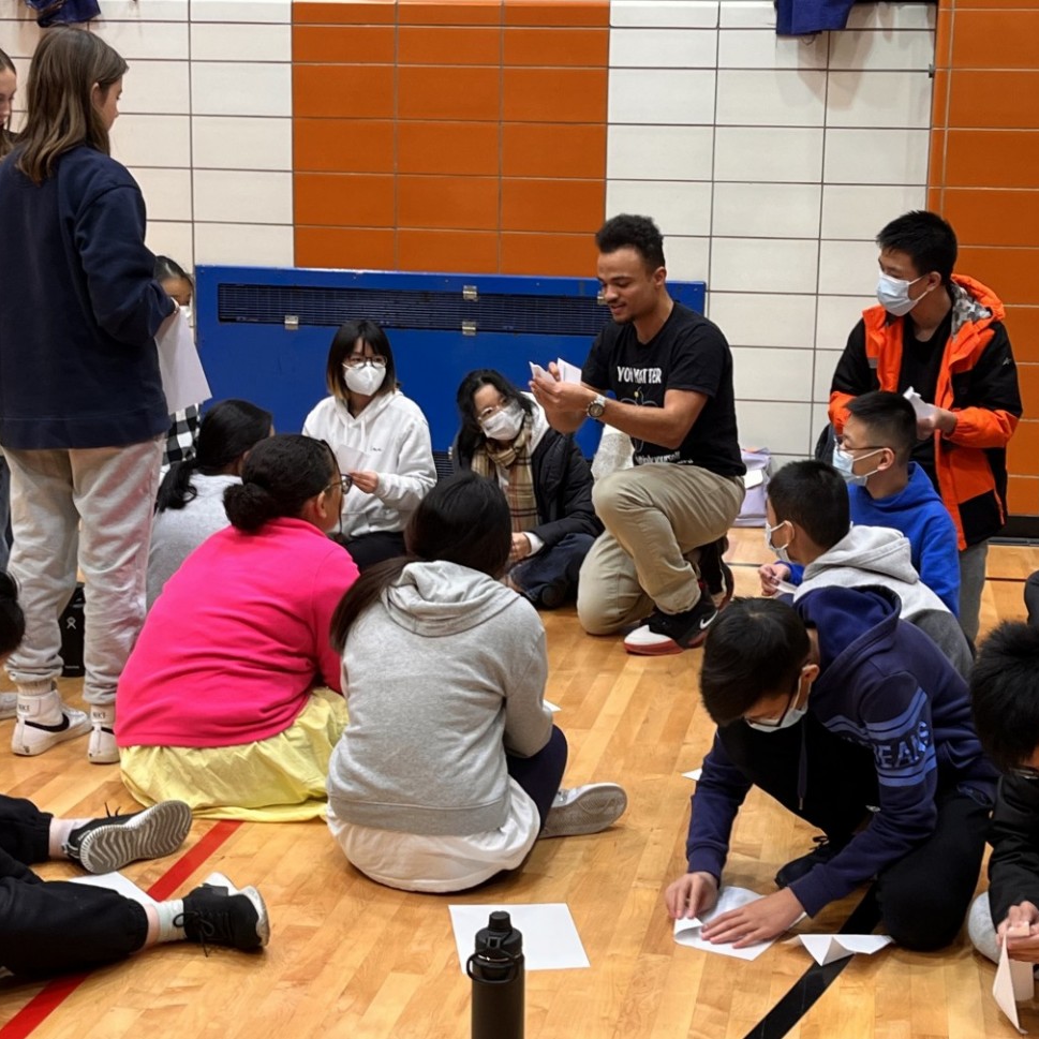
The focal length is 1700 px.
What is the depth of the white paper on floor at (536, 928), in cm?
329.1
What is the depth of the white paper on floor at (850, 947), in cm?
321.1
